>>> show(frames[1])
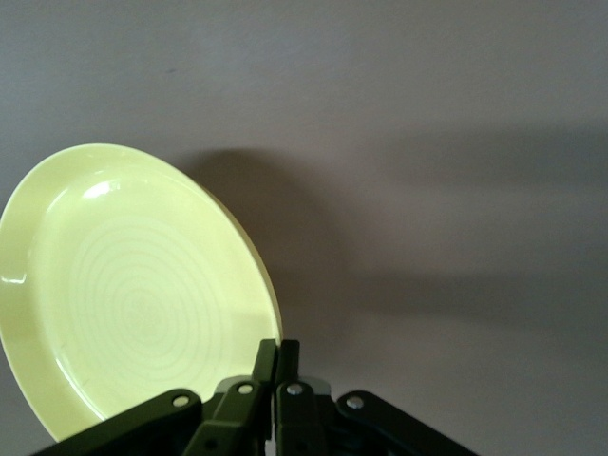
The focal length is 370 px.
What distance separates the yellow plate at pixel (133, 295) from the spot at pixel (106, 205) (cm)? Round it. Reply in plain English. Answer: The straight-line distance between the yellow plate at pixel (133, 295) and the spot at pixel (106, 205) is 5 centimeters.
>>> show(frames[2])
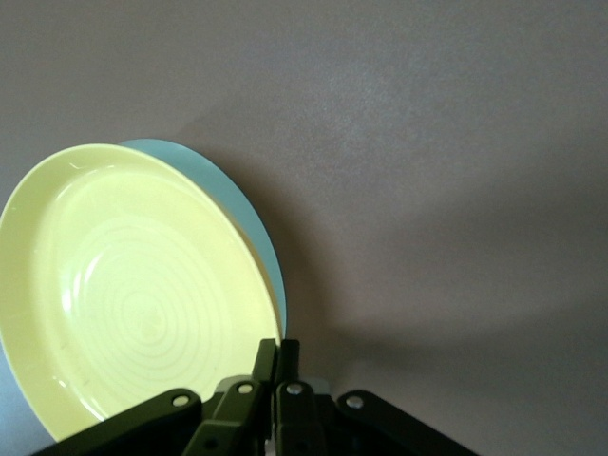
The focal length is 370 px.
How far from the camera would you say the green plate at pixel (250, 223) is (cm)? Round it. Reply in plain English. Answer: The picture puts the green plate at pixel (250, 223) at a depth of 18 centimeters.
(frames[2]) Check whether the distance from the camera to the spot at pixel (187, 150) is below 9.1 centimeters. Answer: nope
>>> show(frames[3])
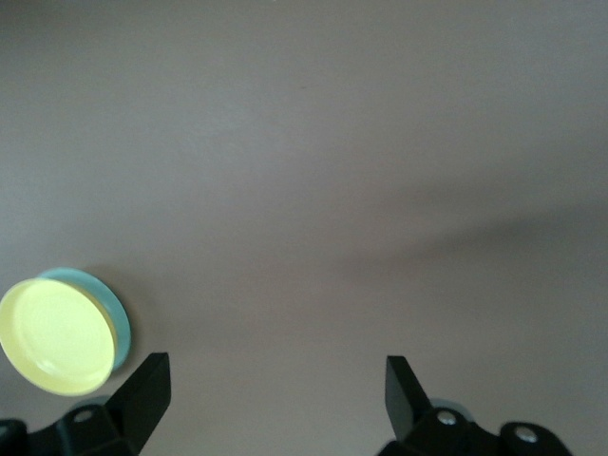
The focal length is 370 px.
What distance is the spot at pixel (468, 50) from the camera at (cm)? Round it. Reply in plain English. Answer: The picture puts the spot at pixel (468, 50) at a depth of 40 centimeters.
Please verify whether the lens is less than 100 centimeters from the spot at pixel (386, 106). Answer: yep
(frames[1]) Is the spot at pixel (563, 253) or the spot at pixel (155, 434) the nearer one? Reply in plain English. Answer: The nearer to the camera, of the spot at pixel (563, 253) and the spot at pixel (155, 434), is the spot at pixel (155, 434).
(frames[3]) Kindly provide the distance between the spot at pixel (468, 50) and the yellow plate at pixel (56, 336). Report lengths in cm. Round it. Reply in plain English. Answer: In the real scene, the spot at pixel (468, 50) and the yellow plate at pixel (56, 336) are separated by 68 centimeters, point to point.
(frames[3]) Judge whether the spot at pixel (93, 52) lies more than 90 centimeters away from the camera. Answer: nope
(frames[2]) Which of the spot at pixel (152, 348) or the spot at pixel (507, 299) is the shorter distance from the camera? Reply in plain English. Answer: Of the spot at pixel (152, 348) and the spot at pixel (507, 299), the shallower in depth is the spot at pixel (507, 299).
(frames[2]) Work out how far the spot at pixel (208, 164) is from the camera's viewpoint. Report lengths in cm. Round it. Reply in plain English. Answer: The spot at pixel (208, 164) is at a depth of 20 centimeters.
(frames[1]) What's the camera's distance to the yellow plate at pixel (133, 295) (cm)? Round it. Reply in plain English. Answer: The yellow plate at pixel (133, 295) has a depth from the camera of 20 centimeters.
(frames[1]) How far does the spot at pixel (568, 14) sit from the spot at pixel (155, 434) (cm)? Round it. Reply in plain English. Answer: The estimated distance from the spot at pixel (568, 14) to the spot at pixel (155, 434) is 24 centimeters.
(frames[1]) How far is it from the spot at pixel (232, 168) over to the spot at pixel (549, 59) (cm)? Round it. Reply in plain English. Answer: The distance from the spot at pixel (232, 168) to the spot at pixel (549, 59) is 18 centimeters.
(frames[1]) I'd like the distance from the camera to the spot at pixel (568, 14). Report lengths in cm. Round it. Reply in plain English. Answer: The spot at pixel (568, 14) has a depth from the camera of 17 centimeters.
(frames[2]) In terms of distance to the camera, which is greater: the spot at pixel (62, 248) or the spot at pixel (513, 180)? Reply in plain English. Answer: Out of the spot at pixel (62, 248) and the spot at pixel (513, 180), the one further from the camera is the spot at pixel (62, 248).
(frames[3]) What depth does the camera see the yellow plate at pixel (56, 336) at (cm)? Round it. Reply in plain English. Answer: The yellow plate at pixel (56, 336) lies at roughly 56 centimeters from the camera.
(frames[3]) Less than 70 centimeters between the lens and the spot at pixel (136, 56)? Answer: yep
